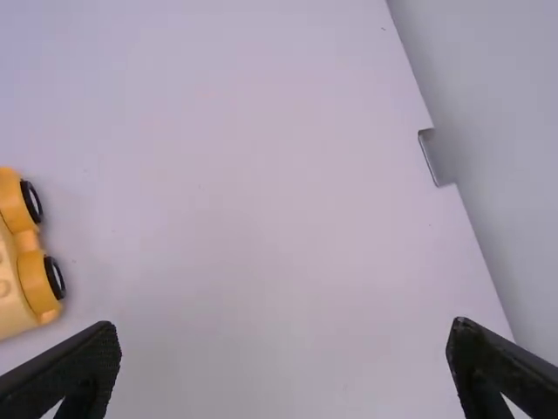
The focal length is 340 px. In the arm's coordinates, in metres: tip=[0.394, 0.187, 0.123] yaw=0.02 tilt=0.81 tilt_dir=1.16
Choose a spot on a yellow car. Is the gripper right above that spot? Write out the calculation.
Yellow car: at (31, 281)
Going straight down, the gripper lands at: (191, 321)
Offset right in the picture ≈ -0.092 m
Offset up in the picture ≈ 0.023 m
Picture right, in the arm's axes = (cos(yaw), sin(yaw)) = (cos(0.02), sin(0.02)) = (1.000, 0.020)
Picture up, in the arm's axes = (-sin(yaw), cos(yaw)) = (-0.020, 1.000)
Move = offset right × picture right + offset up × picture up = -0.092 × (1.000, 0.020) + 0.023 × (-0.020, 1.000) = (-0.092, 0.021) m
Target = tip + move = (0.394, 0.187) + (-0.092, 0.021) = (0.302, 0.208) m
Length of the move = √((-0.092)² + 0.021²) = 0.094 m
Lined up (within 0.02 m)? 0.094 ≥ 0.02, so no
